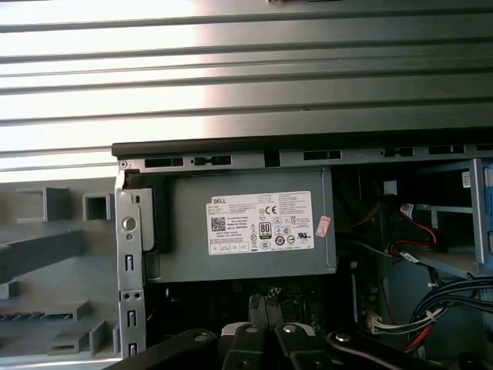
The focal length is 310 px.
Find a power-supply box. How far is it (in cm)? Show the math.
Position in the image: (246, 228)
Edges: (154, 228), (331, 220)
Span in the image = sqrt((331 - 154)^2 + (228 - 220)^2) = 177 px
True span: about 12.7 cm
Depth = focal length * true span / span in the image = 310 * 12.7 / 177 = 22.2 cm
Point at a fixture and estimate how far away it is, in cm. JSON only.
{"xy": [45, 254], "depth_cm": 30.0}
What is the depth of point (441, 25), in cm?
39.3
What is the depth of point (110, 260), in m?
0.371
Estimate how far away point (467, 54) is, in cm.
39.3
